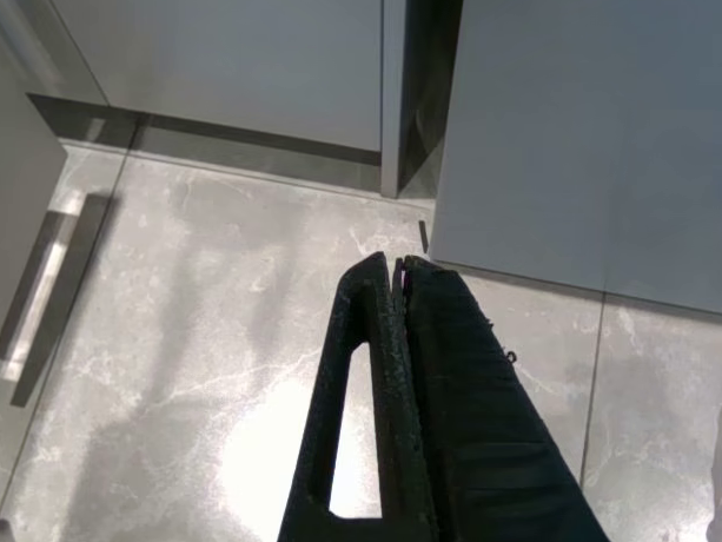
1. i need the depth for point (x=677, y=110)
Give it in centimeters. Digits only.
49.3
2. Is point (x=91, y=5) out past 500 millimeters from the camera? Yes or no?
yes
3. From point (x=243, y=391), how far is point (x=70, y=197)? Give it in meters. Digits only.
0.299
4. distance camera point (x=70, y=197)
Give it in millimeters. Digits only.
837
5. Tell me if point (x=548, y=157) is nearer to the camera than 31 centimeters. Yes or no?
no
